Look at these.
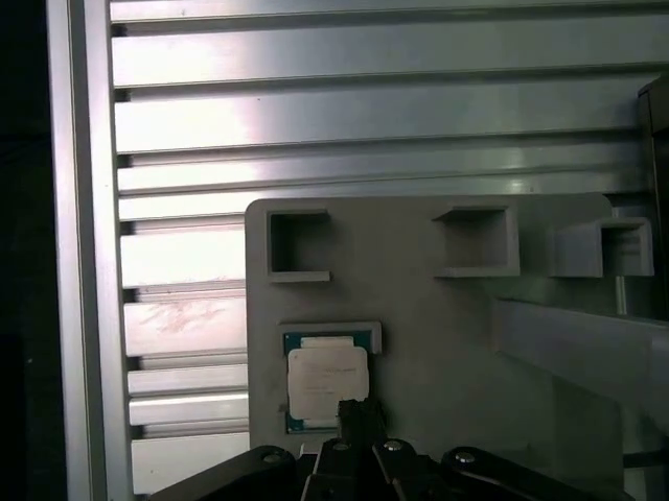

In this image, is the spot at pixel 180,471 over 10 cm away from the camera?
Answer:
yep
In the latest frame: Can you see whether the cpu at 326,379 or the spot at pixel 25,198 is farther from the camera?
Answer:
the spot at pixel 25,198
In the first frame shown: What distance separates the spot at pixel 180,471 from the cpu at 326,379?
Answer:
10.5 cm
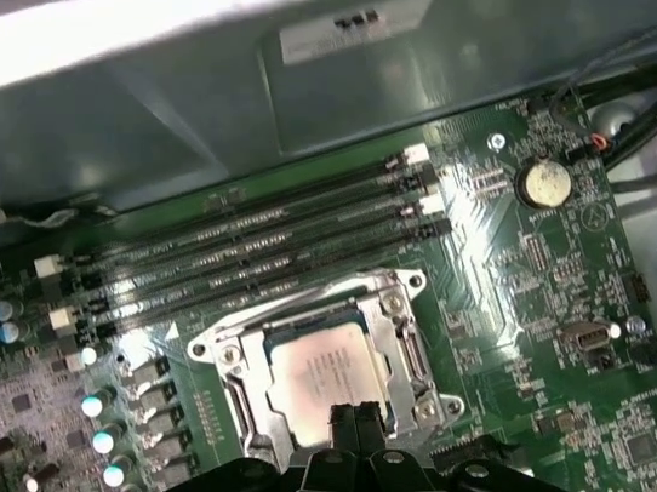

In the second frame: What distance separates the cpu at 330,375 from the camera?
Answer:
19.5 cm
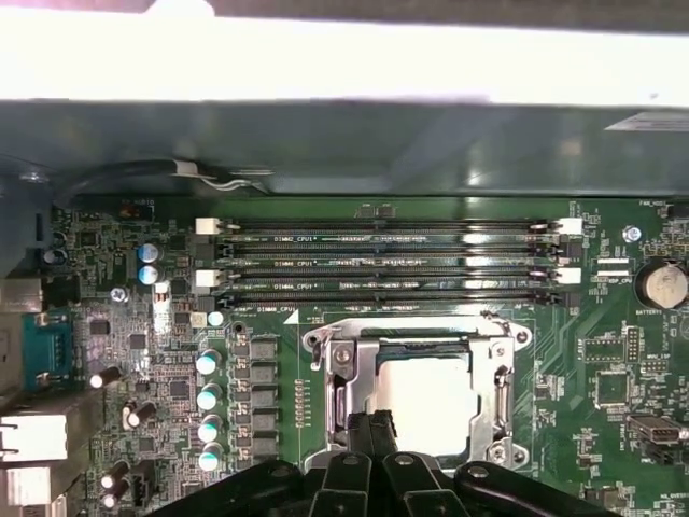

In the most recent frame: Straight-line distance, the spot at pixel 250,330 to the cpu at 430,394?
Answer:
8.2 cm
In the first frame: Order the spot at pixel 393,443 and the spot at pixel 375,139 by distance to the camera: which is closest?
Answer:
the spot at pixel 393,443
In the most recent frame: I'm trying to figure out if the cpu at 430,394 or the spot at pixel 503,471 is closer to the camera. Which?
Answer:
the spot at pixel 503,471
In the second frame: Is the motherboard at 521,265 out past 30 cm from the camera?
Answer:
nope
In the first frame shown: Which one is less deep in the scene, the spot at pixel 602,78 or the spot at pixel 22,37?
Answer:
the spot at pixel 602,78
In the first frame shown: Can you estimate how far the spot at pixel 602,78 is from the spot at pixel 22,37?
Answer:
132.2 cm
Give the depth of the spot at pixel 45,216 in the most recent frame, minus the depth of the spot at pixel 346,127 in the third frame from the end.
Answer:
-10.4 cm
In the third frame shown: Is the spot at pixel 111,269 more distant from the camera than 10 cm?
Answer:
yep
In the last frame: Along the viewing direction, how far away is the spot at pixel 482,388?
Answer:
18.7 cm
